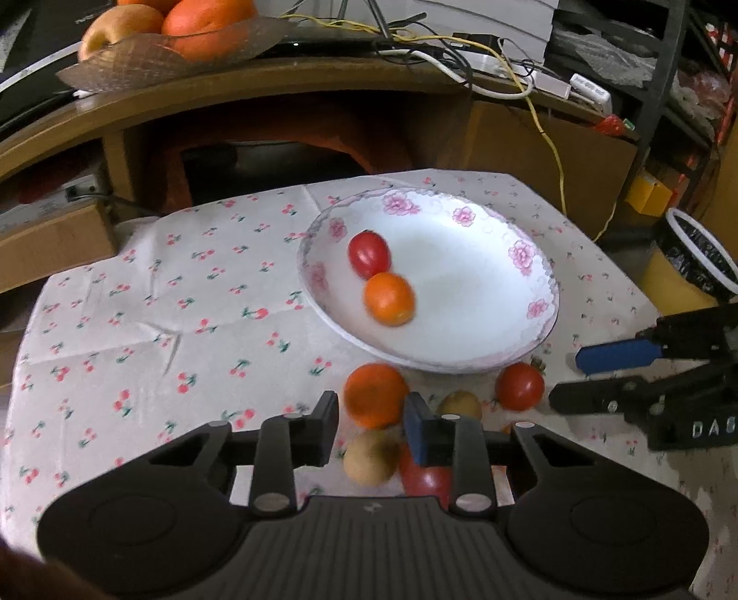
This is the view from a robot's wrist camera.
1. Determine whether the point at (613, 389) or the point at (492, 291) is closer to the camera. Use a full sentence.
Measured from the camera, the closer of the point at (613, 389) and the point at (492, 291) is the point at (613, 389).
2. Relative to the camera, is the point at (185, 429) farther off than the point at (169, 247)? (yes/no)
no
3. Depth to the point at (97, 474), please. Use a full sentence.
Looking through the camera, the point at (97, 474) is about 0.133 m away.
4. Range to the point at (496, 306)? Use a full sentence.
Judging by eye, the point at (496, 306) is 0.241 m from the camera.
